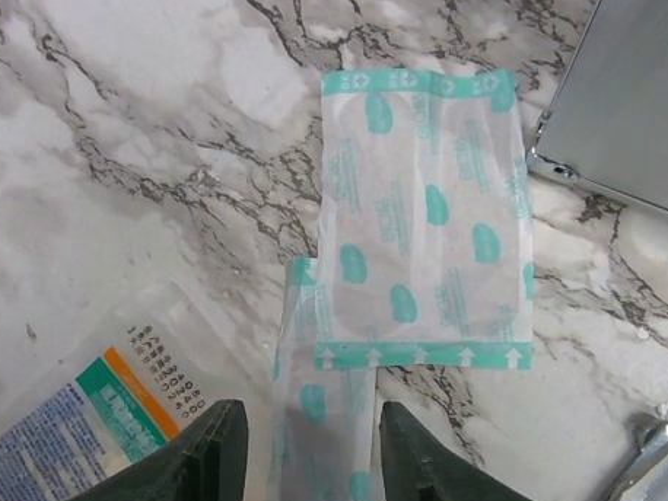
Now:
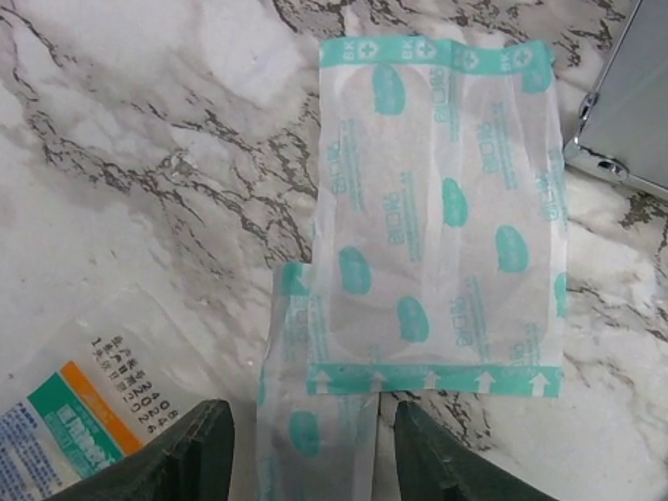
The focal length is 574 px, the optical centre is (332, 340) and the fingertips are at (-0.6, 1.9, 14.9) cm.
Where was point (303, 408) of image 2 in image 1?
[312, 381]
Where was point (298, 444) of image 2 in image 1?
[308, 412]
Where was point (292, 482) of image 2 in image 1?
[303, 445]
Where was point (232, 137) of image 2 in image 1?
[249, 154]
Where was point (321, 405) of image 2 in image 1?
[327, 378]
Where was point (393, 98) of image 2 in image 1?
[382, 119]
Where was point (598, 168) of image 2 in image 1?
[554, 173]
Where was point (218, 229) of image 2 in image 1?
[237, 232]
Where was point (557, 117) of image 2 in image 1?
[520, 131]
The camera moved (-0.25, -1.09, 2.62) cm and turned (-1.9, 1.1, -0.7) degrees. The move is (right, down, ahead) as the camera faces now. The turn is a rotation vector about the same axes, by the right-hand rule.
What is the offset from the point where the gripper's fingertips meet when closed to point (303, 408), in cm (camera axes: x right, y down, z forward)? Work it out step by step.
In image 1: (312, 381)
Lens distortion: small
Corrected for the turn = (312, 381) rotated by (1.9, -1.1, 0.7) degrees = (301, 362)
Disparity in y = 362 - 408 = -46 px
Pixels from centre = 362 - 340 = 22 px
Depth = (focal length * move down - pixels from centre * move ahead) / disparity = (574 * (-1.09) - 22 * 2.62) / (-46) = (-625.66 - 57.64) / (-46) = -683.3 / (-46) = 14.9 cm
Right of the camera = (x - centre x) * depth / focal length = (303 - 332) * 14.9 / 574 = -0.8 cm
Down from the camera = (y - centre y) * depth / focal length = (408 - 340) * 14.9 / 574 = 1.8 cm
Offset = (right, down, depth) - fingertips = (-0.8, 1.8, 14.9) - (-0.6, 1.9, 14.9) = (-0.2, -0.1, 0.0) cm
Would closing now pinch that exact spot? yes
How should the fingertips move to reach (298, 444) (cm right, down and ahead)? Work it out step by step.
In image 1: (308, 412)
Lens distortion: small
Corrected for the turn = (308, 412) rotated by (1.9, -1.1, 0.7) degrees = (296, 392)
Disparity in y = 392 - 444 = -52 px
Pixels from centre = 392 - 340 = 52 px
Depth = (focal length * move down - pixels from centre * move ahead) / disparity = (574 * (-1.09) - 52 * 2.62) / (-52) = (-625.66 - 136.24) / (-52) = -761.9 / (-52) = 14.7 cm
Right of the camera = (x - centre x) * depth / focal length = (298 - 332) * 14.7 / 574 = -0.9 cm
Down from the camera = (y - centre y) * depth / focal length = (444 - 340) * 14.7 / 574 = 2.7 cm
Offset = (right, down, depth) - fingertips = (-0.9, 2.7, 14.7) - (-0.6, 1.9, 14.9) = (-0.3, 0.8, -0.2) cm
Would closing now pinch that exact spot? yes
